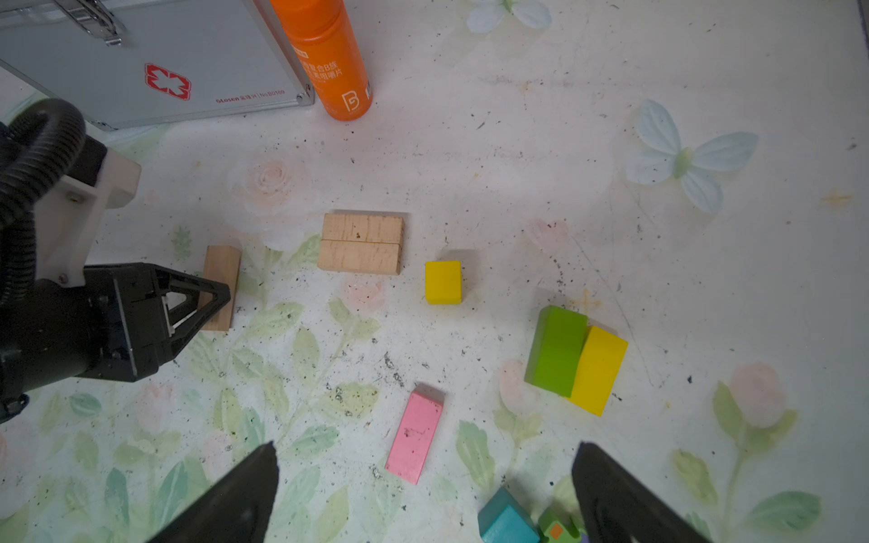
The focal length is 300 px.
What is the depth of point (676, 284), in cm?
26.1
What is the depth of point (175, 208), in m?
0.322
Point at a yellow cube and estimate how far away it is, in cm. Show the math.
Pixel: (441, 272)
Opposite edges: (425, 282), (461, 282)
Apparent size = 461 - 425 = 36 px
Physical size: about 3.0 cm
Distance = focal length * physical size / apparent size = 300 * 3.0 / 36 = 25.0 cm
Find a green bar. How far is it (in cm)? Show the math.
Pixel: (562, 326)
Opposite edges: (546, 389), (566, 309)
Apparent size = sqrt((566 - 546)^2 + (389 - 309)^2) = 82 px
Physical size: about 5.9 cm
Distance = focal length * physical size / apparent size = 300 * 5.9 / 82 = 21.6 cm
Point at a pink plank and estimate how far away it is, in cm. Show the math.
Pixel: (414, 436)
Opposite edges: (398, 432), (430, 443)
Apparent size = sqrt((430 - 398)^2 + (443 - 432)^2) = 34 px
Physical size: about 2.7 cm
Distance = focal length * physical size / apparent size = 300 * 2.7 / 34 = 23.8 cm
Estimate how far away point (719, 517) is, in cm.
22.9
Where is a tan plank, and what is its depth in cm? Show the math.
Pixel: (360, 257)
Opposite edges: (319, 254), (399, 259)
Apparent size = sqrt((399 - 319)^2 + (259 - 254)^2) = 80 px
Physical size: about 7.4 cm
Distance = focal length * physical size / apparent size = 300 * 7.4 / 80 = 27.8 cm
